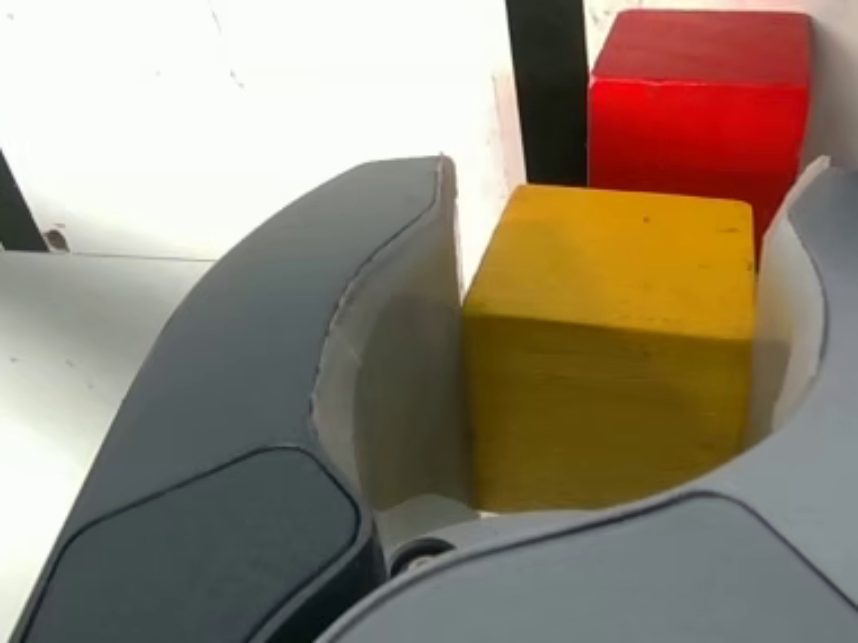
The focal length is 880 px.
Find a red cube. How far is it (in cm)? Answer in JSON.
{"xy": [696, 93], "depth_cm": 16.0}
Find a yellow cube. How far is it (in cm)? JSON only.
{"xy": [631, 330], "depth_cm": 11.6}
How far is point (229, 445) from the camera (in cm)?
7.6
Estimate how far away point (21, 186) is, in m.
0.283
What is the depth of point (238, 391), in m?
0.081
